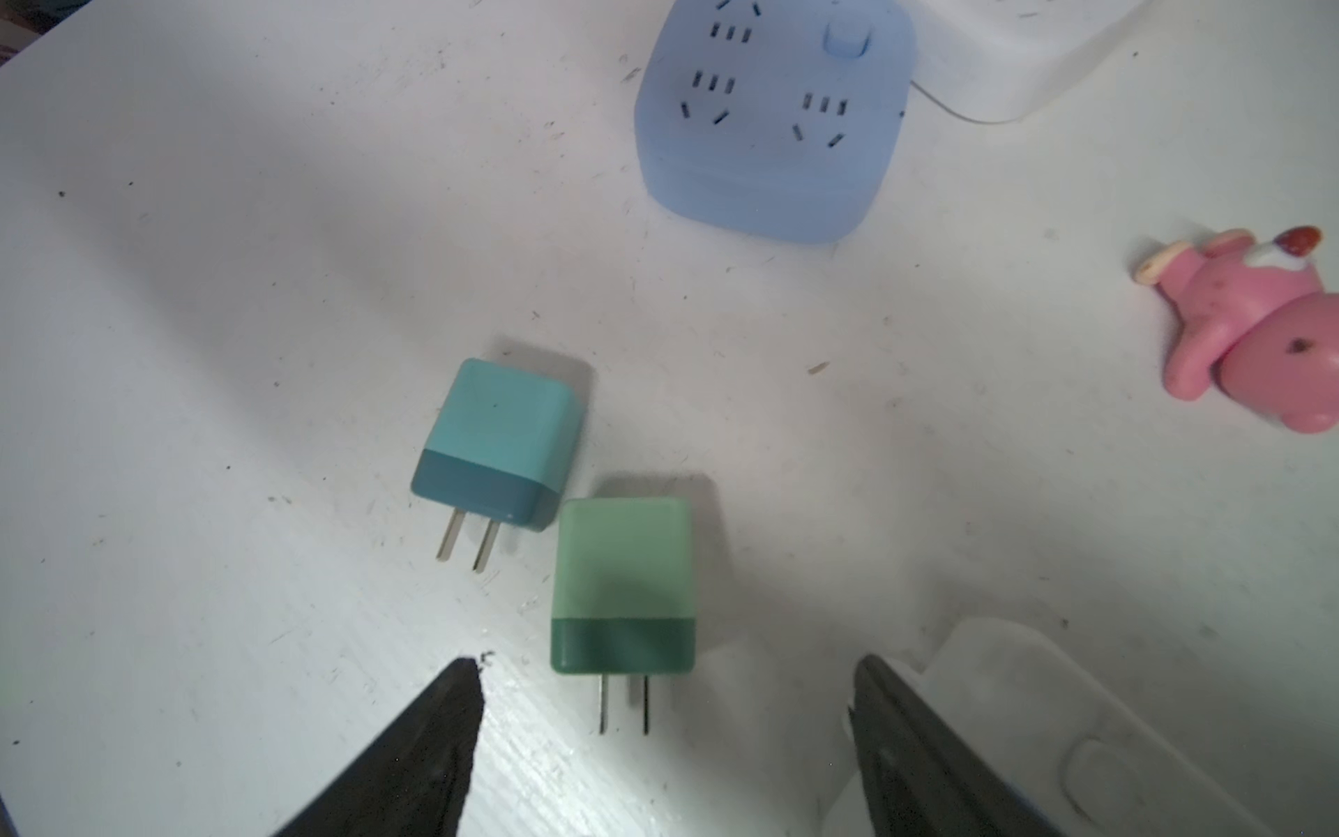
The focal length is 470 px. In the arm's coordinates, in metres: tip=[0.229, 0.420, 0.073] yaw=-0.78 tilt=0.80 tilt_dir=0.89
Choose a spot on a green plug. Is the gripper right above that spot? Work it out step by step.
Green plug: pixel (625, 602)
Going straight down, the gripper lands at: (675, 654)
Offset right in the image ≈ -0.013 m
Offset up in the image ≈ 0.012 m
Image right, in the arm's axes = (cos(yaw), sin(yaw)) = (cos(-0.78), sin(-0.78)) = (0.711, -0.703)
Image up, in the arm's axes = (-sin(yaw), cos(yaw)) = (0.703, 0.711)
Move = offset right × image right + offset up × image up = -0.013 × (0.711, -0.703) + 0.012 × (0.703, 0.711) = (-0.001, 0.018) m
Goal = tip + move = (0.229, 0.420) + (-0.001, 0.018) = (0.228, 0.438) m
Length of the move = √((-0.001)² + 0.018²) = 0.018 m
Lined up (within 0.02 m)? 0.018 < 0.02, so yes
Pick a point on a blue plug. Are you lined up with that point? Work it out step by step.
Blue plug: pixel (495, 463)
Going straight down, the gripper lands at: (675, 654)
Offset right in the image ≈ -0.054 m
Offset up in the image ≈ 0.049 m
Image right, in the arm's axes = (cos(yaw), sin(yaw)) = (cos(-0.78), sin(-0.78)) = (0.711, -0.703)
Image up, in the arm's axes = (-sin(yaw), cos(yaw)) = (0.703, 0.711)
Move = offset right × image right + offset up × image up = -0.054 × (0.711, -0.703) + 0.049 × (0.703, 0.711) = (-0.004, 0.073) m
Goal = tip + move = (0.229, 0.420) + (-0.004, 0.073) = (0.225, 0.493) m
Length of the move = √((-0.004)² + 0.073²) = 0.073 m
Lined up (within 0.02 m)? 0.073 ≥ 0.02, so no
